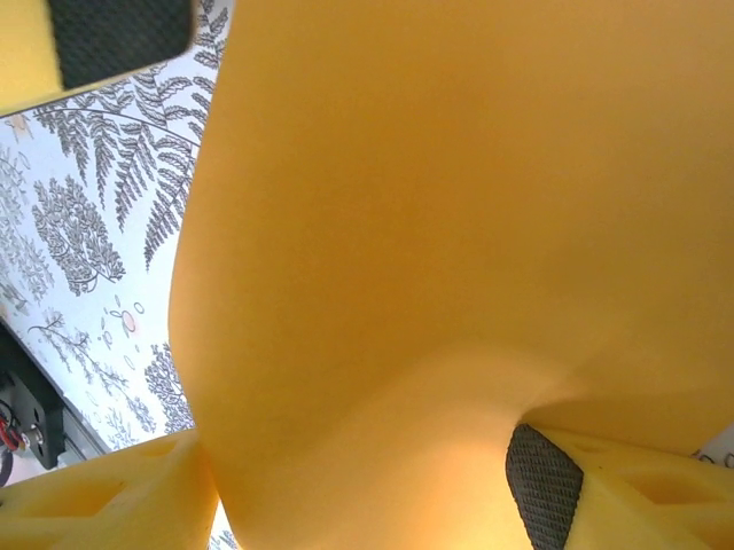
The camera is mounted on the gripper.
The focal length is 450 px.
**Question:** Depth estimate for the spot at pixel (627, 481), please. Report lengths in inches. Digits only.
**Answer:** 2.7

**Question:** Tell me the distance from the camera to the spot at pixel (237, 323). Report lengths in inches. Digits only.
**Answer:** 4.2

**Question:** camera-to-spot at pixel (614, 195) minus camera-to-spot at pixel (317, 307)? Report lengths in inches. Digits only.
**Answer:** -1.3

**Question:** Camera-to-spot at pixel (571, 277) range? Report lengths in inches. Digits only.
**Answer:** 3.0

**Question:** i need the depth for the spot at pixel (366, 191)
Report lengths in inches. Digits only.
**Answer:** 3.6

